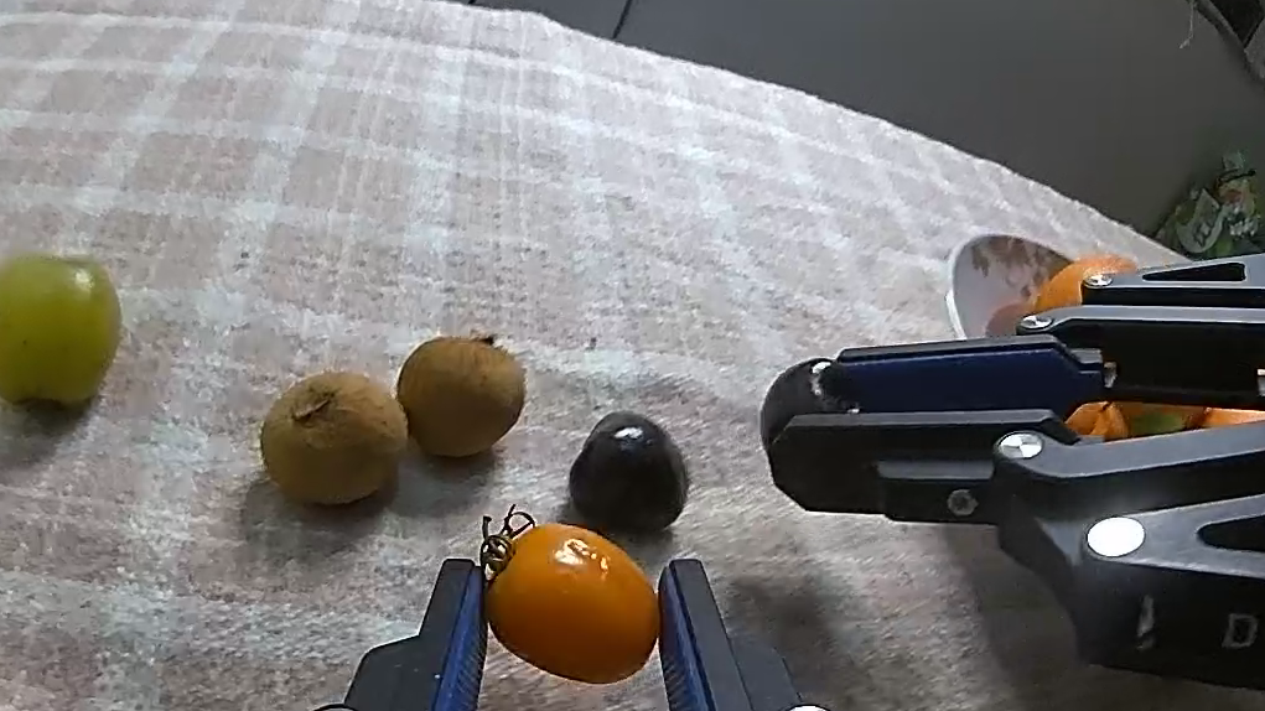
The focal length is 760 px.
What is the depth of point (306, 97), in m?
0.235
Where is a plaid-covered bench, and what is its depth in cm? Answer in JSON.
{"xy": [340, 157], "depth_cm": 21.8}
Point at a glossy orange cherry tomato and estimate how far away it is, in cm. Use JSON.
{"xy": [574, 603], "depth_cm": 11.1}
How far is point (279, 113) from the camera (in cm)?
22.5
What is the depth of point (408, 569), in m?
0.140
